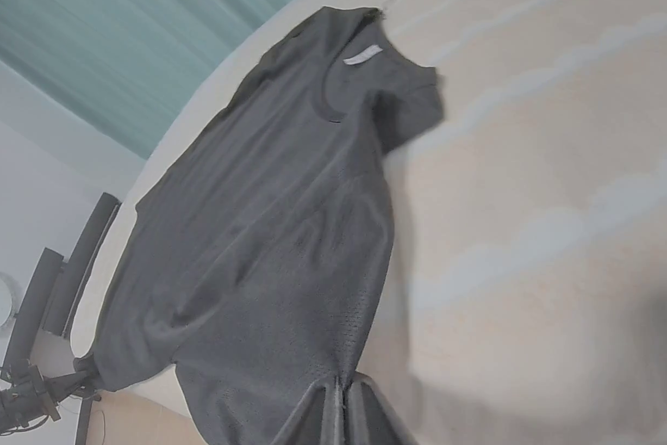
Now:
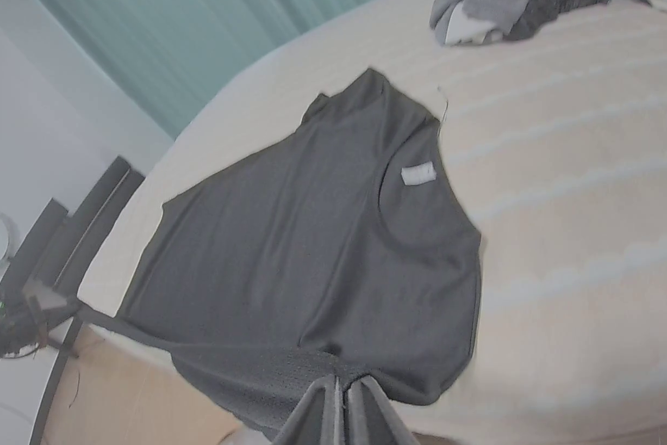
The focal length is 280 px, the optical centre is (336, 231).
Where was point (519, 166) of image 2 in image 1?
[500, 54]
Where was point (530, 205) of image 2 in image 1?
[532, 95]
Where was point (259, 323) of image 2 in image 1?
[186, 348]
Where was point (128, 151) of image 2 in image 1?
[112, 186]
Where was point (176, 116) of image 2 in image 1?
[150, 140]
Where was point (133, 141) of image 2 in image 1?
[115, 174]
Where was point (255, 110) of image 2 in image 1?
[208, 109]
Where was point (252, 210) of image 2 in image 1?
[190, 209]
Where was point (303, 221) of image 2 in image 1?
[232, 206]
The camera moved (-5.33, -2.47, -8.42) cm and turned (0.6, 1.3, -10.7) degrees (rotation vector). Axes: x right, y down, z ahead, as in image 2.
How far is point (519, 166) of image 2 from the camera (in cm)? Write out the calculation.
Same point in image 1: (500, 54)
Lens distortion: too large to triangulate
Depth ≈ 22.0 cm
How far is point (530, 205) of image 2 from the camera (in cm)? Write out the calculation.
Same point in image 1: (532, 95)
Lens distortion: too large to triangulate
Depth ≈ 19.5 cm
